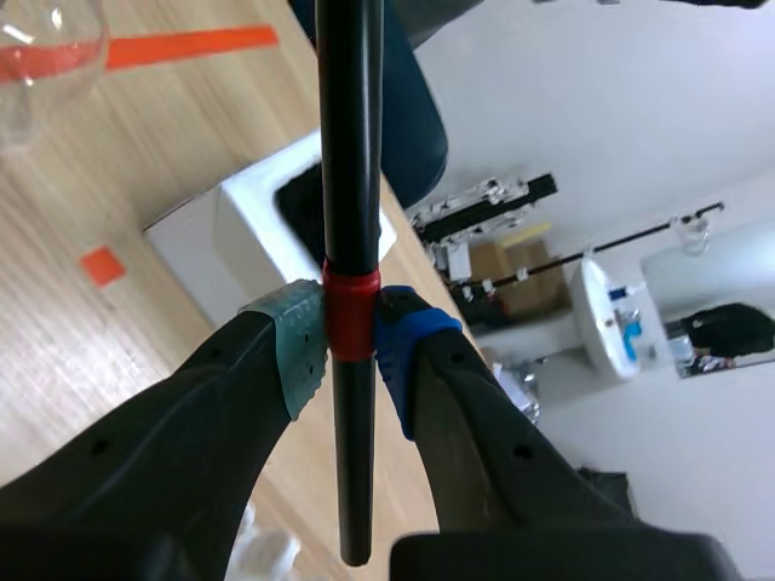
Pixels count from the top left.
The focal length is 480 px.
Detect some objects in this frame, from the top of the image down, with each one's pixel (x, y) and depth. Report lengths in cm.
- clear plastic object: [52, 52]; 27.6 cm
- dark blue chair: [414, 143]; 63.1 cm
- clear plastic object: [693, 235]; 219.8 cm
- white box: [230, 246]; 28.6 cm
- cardboard box: [547, 293]; 247.7 cm
- white sink: [601, 334]; 215.3 cm

